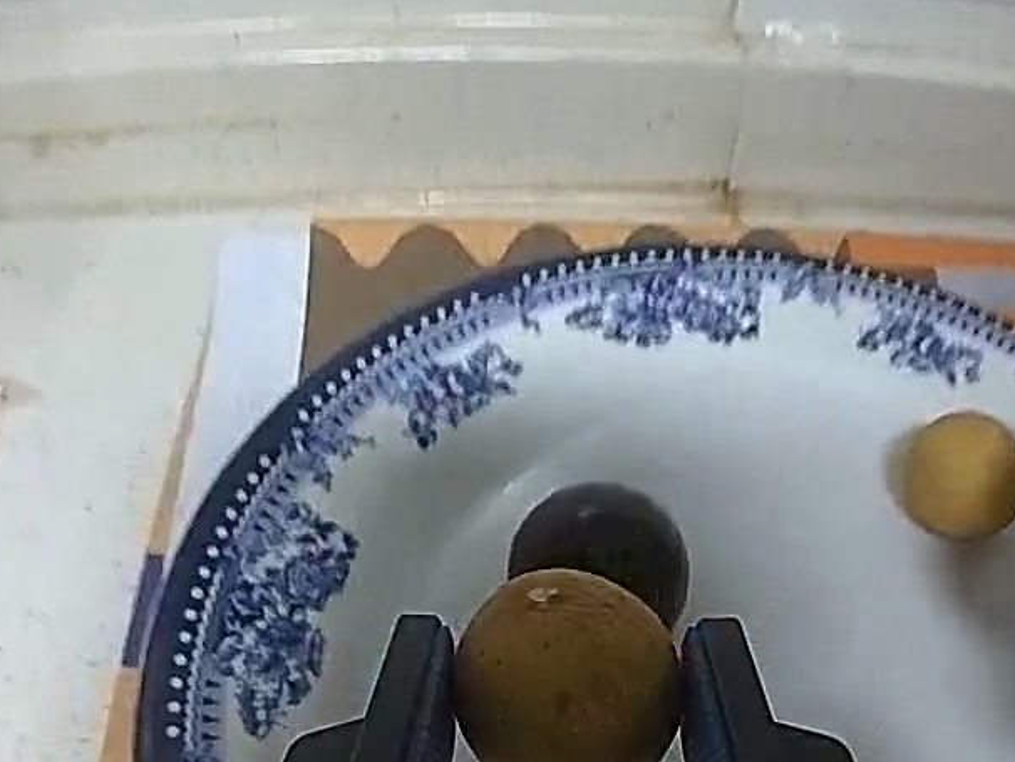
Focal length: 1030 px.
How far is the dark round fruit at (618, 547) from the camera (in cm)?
17.4
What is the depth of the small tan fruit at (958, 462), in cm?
19.7
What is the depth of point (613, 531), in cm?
16.6
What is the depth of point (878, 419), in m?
0.216
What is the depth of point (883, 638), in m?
0.181
